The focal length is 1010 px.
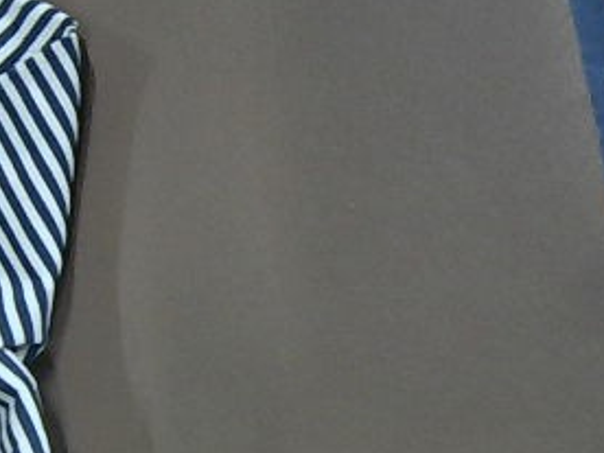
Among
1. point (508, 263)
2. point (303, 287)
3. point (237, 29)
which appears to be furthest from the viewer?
point (237, 29)

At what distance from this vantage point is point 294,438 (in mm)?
274

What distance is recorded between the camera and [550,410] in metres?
0.25

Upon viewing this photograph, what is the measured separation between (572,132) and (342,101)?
6.7 centimetres

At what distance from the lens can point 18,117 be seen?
1.058 ft

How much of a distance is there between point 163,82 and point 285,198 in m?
0.06

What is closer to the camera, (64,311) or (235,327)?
(235,327)

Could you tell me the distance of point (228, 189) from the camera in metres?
0.30

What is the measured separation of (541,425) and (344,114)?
105 millimetres

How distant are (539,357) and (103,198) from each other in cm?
14.5

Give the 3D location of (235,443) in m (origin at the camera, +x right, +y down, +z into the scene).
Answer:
(-0.019, 0.060, 0.281)

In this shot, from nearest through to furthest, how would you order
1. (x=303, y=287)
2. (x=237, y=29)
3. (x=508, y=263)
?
(x=508, y=263)
(x=303, y=287)
(x=237, y=29)

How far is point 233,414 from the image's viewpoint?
284 mm

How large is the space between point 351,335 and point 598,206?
0.244 ft

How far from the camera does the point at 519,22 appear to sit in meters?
0.28

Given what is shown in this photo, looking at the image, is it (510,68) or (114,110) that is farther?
(114,110)

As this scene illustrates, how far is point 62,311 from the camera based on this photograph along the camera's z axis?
12.46 inches

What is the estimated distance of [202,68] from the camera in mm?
316

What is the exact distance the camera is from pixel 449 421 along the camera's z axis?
0.26 metres

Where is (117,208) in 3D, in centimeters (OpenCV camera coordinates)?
(-5.6, -0.5, 31.8)

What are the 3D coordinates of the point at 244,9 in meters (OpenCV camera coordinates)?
(-0.017, -0.065, 0.315)

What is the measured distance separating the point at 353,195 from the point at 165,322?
2.65 inches

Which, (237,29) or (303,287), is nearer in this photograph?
(303,287)
